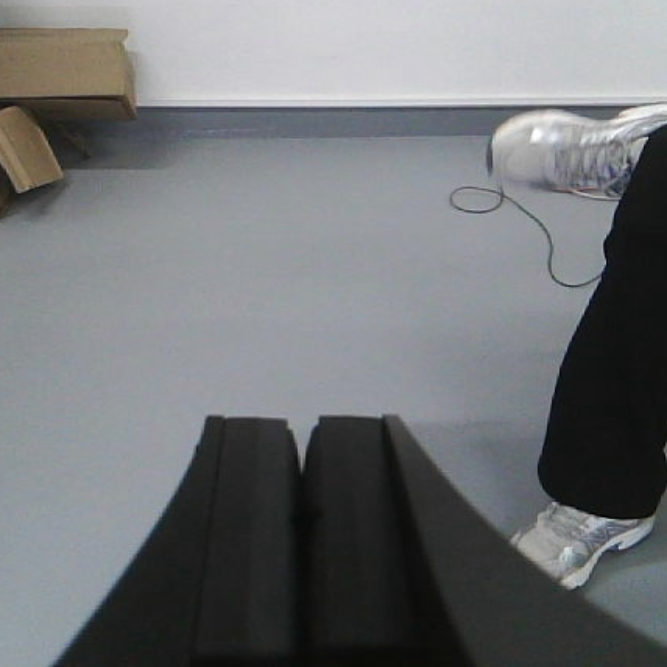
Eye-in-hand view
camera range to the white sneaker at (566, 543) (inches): 43
